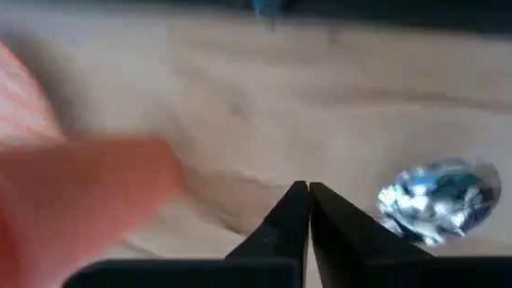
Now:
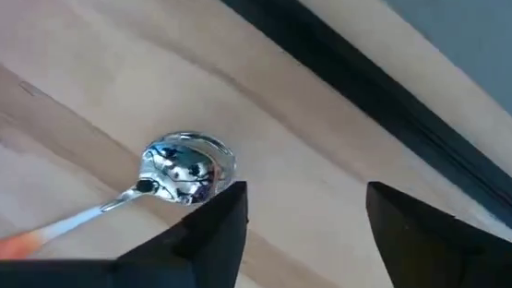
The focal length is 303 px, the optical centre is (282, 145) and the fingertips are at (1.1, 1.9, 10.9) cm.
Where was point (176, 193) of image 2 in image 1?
[437, 233]
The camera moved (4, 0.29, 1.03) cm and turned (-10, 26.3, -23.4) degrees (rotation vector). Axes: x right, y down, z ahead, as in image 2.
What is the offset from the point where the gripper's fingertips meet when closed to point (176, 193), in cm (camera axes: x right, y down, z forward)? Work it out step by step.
Same point in image 1: (437, 233)
Lens distortion: small
Without the rotation = (437, 233) rotated by (10, -26.3, 23.4) degrees = (256, 194)
Shift in x = 256 - 176 = 80 px
Pixels from centre = 256 - 282 = -26 px
Depth = (focal length × move right - pixels from centre × move ahead) / shift = (303 × 4 - (-26) × 1.03) / 80 = (1212 - (-26.78)) / 80 = 1238.78 / 80 = 15.5 cm
Right of the camera = (x - centre x) × depth / focal length = (176 - 282) × 15.5 / 303 = -5.4 cm
Down from the camera = (y - centre y) × depth / focal length = (193 - 145) × 15.5 / 303 = 2.5 cm
Offset = (right, down, depth) - fingertips = (-5.4, 2.5, 15.5) - (1.1, 1.9, 10.9) = (-6.5, 0.6, 4.6) cm
Between the fingers? no
